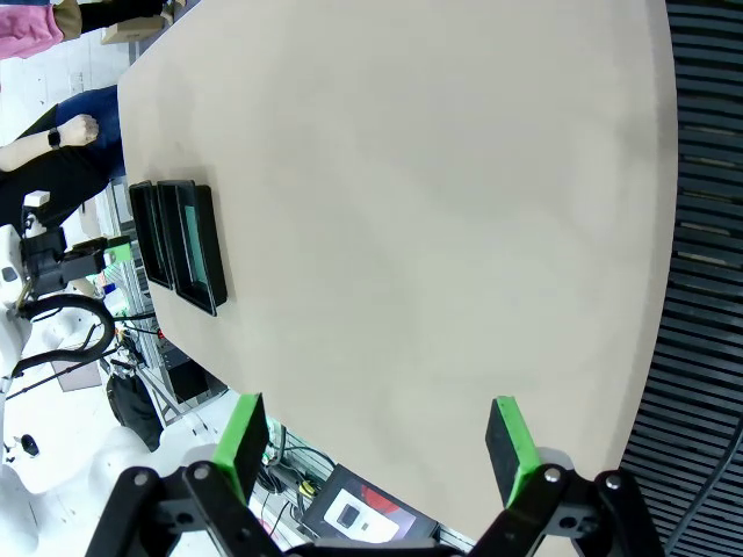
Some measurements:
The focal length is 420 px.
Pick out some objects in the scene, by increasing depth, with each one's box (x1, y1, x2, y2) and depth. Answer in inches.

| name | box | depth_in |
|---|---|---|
| black plastic tray | [157, 181, 226, 316] | 22.4 |
| black plastic tray | [129, 181, 173, 289] | 27.3 |
| cardboard box | [101, 16, 165, 44] | 81.7 |

